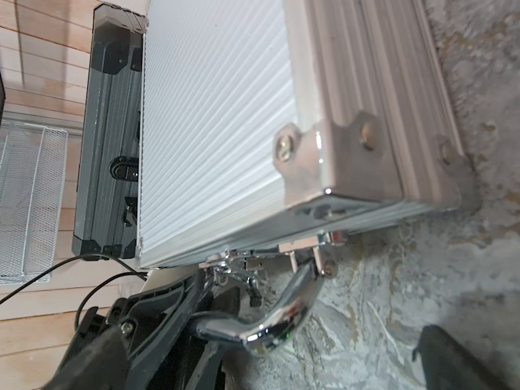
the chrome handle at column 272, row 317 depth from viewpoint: 11.4 centimetres
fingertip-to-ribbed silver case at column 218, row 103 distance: 8.4 centimetres
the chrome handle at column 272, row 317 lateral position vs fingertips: Left: 0.2 centimetres
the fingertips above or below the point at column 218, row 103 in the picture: Below
